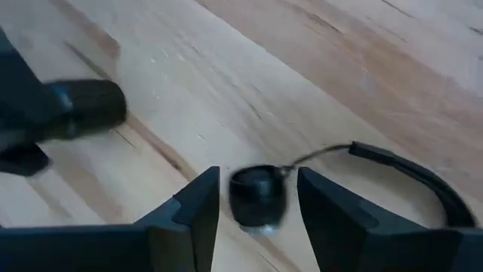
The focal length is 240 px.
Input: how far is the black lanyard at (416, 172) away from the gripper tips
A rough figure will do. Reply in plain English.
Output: From the fingertips, the distance to the black lanyard at (416, 172) comes to 3 inches.
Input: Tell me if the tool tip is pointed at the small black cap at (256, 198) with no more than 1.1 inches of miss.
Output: Yes.
